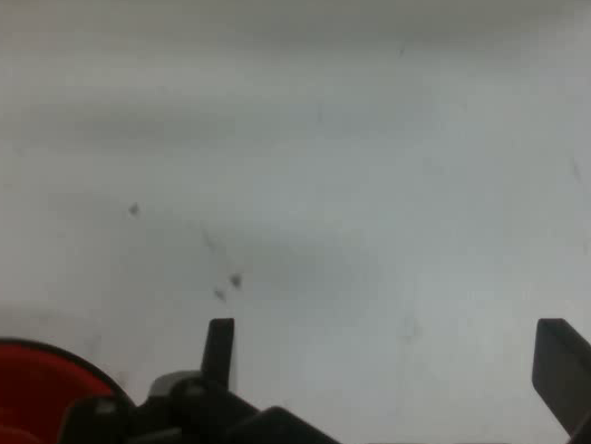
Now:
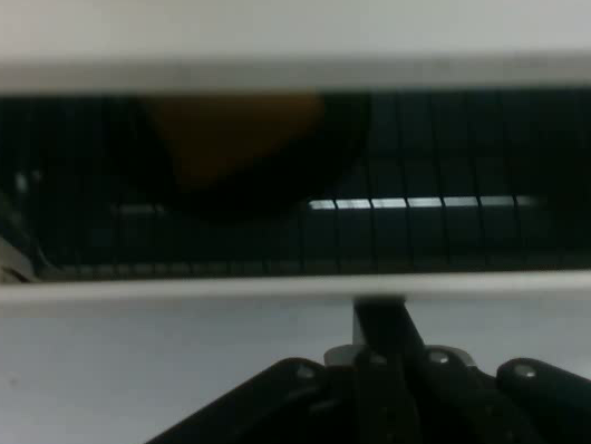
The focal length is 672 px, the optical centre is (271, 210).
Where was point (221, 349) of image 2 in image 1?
[169, 9]
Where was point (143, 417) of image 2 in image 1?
[87, 66]
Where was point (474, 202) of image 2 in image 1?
out of view
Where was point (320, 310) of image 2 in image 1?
out of view
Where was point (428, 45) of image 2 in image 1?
out of view
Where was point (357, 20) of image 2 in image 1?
out of view
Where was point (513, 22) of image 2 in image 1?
out of view
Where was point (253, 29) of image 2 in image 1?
out of view
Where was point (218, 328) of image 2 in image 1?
out of view
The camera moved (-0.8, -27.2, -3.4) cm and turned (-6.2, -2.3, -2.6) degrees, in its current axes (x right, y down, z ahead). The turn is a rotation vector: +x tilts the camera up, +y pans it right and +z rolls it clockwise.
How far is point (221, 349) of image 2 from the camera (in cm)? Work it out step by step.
Same point in image 1: (169, 9)
Lens distortion: small
Without the rotation = (169, 9) rotated by (6.2, 2.3, 2.6) degrees = (204, -76)
Shift in y = -76 - 349 = -425 px
Pixels from centre = -76 - 210 = -286 px
Depth = (focal length * move down - pixels from centre * move ahead) / shift = (672 * (-27.2) - (-286) * (-3.4)) / (-425) = (-18278.4 - 972.4) / (-425) = -19250.8 / (-425) = 45.3 cm
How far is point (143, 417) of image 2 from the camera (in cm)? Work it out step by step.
Same point in image 1: (87, 66)
Lens distortion: small
Without the rotation = (87, 66) rotated by (6.2, 2.3, 2.6) degrees = (119, -18)
Shift in y = -18 - 417 = -435 px
Pixels from centre = -18 - 210 = -228 px
Depth = (focal length * move down - pixels from centre * move ahead) / shift = (672 * (-27.2) - (-228) * (-3.4)) / (-435) = (-18278.4 - 775.2) / (-435) = -19053.6 / (-435) = 43.8 cm
